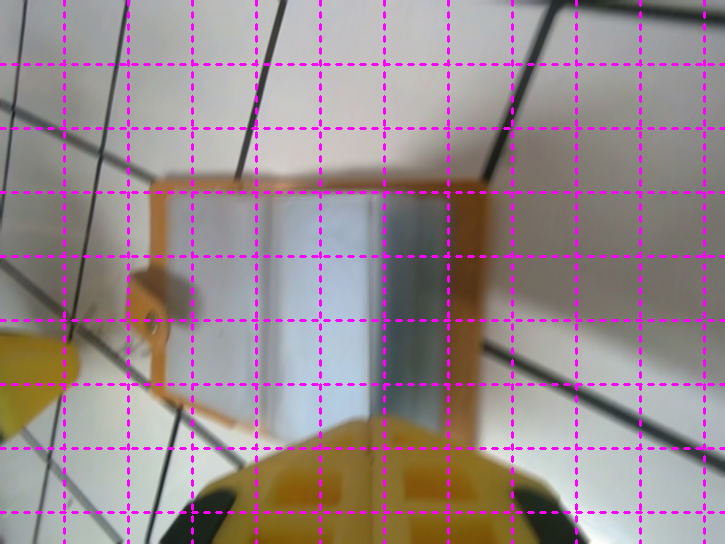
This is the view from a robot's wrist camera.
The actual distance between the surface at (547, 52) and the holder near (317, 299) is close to 4.0 inches.
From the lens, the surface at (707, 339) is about 4.4 inches away.
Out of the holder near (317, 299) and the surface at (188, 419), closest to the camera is the holder near (317, 299).
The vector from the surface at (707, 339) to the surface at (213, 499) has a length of 4.7 inches.
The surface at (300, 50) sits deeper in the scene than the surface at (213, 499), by 4.1 inches.
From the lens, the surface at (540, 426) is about 5.2 inches away.
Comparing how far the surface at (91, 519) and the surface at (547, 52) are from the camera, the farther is the surface at (91, 519).
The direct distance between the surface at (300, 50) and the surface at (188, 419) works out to 6.7 inches.
